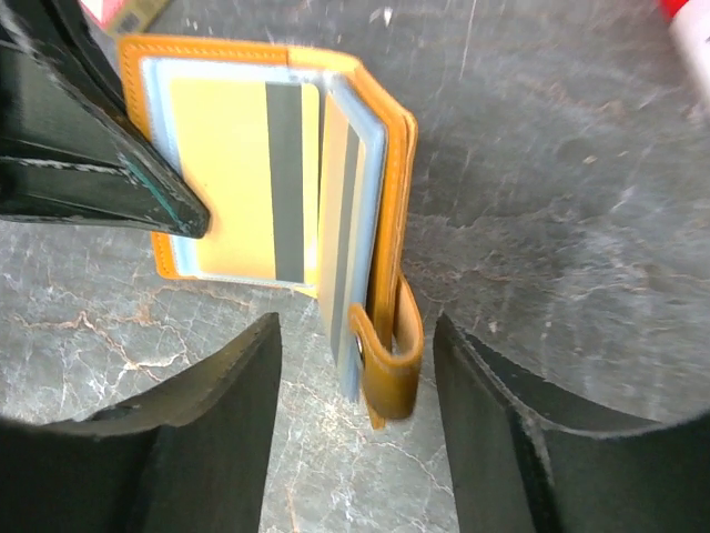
Prompt: Estimate the camera's range to the point at x=347, y=112.
Response: It's roughly 5.3 inches from the lens.

Prompt: So how far is the point at x=592, y=318 from the point at x=219, y=284?
Response: Best guess: 6.7 inches.

Prompt: Is the distance from the camera to the point at x=376, y=366 greater than the distance to the point at x=592, y=318? True or false?
Response: false

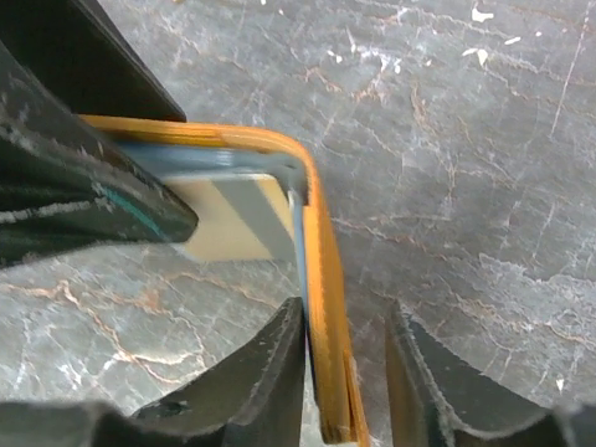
Prompt: Estimate the camera's range to the point at x=523, y=57.
Response: It's roughly 10.1 inches from the lens.

Prompt: So how far is the point at x=338, y=222 from the point at x=586, y=155?
Response: Best guess: 4.6 inches.

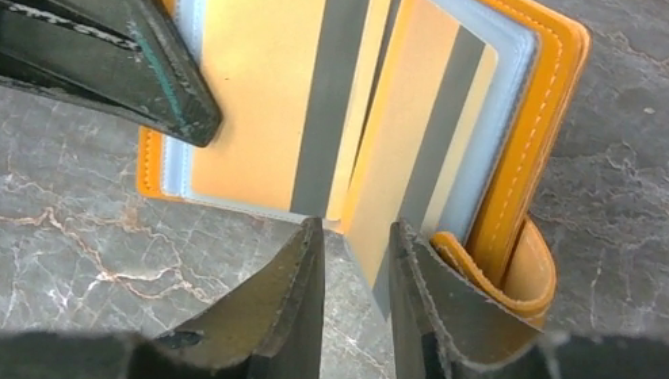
Prompt: Estimate the camera's range to the point at x=295, y=207.
Response: It's roughly 8.0 inches from the lens.

Prompt: So how far is the point at x=295, y=207 from the point at x=554, y=68?
Response: Best guess: 4.4 inches.

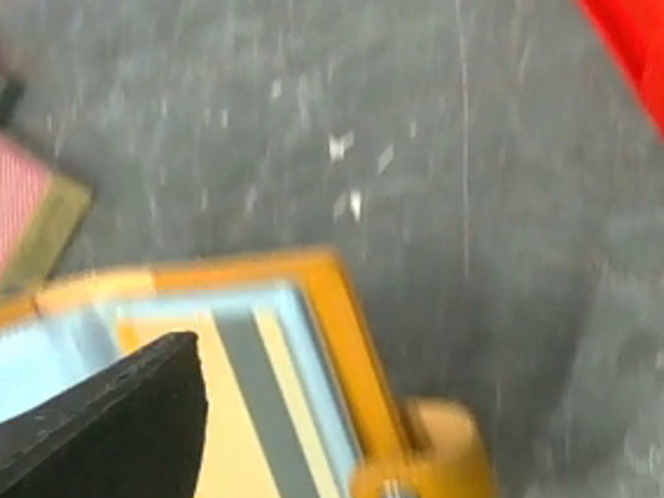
Prompt: Estimate the camera's range to the point at x=125, y=330.
Response: It's roughly 10.4 inches from the lens.

Prompt: So how far is the point at x=68, y=127 from the point at x=557, y=216?
Response: Best guess: 10.2 inches.

